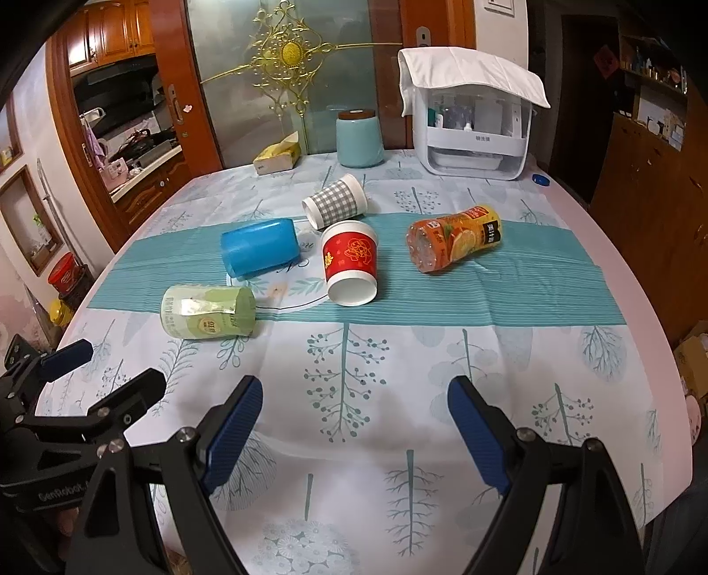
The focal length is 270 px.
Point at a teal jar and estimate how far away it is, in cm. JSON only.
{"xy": [359, 146], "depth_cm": 53.7}
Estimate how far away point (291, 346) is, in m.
0.279
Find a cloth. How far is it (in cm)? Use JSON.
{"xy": [355, 446], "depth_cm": 20.7}
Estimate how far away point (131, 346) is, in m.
0.292
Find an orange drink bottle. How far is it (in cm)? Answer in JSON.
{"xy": [438, 242], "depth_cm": 28.8}
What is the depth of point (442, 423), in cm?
21.2
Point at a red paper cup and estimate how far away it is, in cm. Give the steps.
Location: (350, 242)
Edges: (349, 220), (349, 306)
Size in pixels = 306 - 220 = 86 px
Real size ≈ 9.8 cm
Distance from the camera = focal length · real size / size in pixels = 270 · 9.8 / 86 = 30.8 cm
